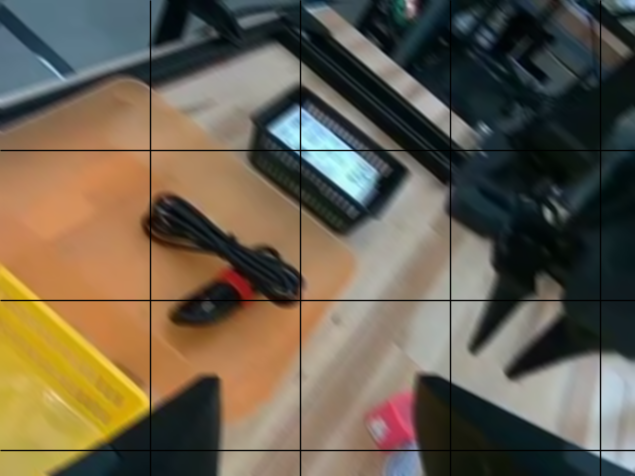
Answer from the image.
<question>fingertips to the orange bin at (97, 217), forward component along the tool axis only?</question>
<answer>34.2 centimeters</answer>
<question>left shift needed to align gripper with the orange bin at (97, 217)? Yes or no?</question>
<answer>Yes</answer>
